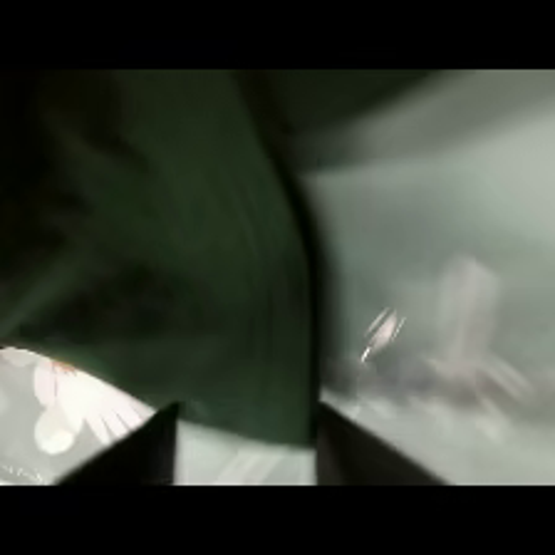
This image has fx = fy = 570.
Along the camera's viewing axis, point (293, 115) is 0.130 meters out.
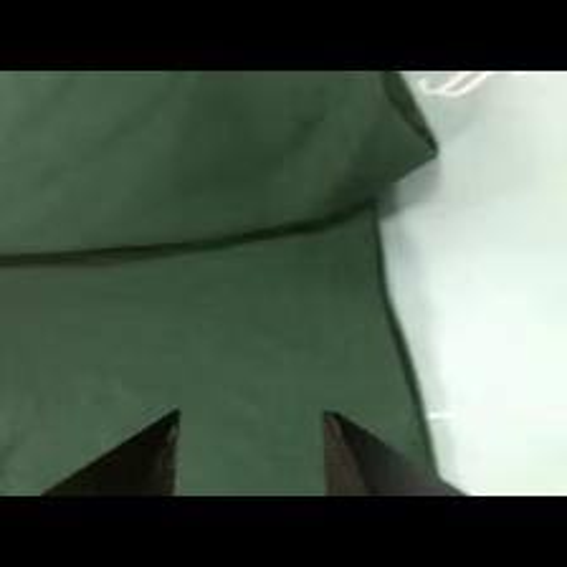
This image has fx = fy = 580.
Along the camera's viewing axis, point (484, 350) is 0.212 meters out.
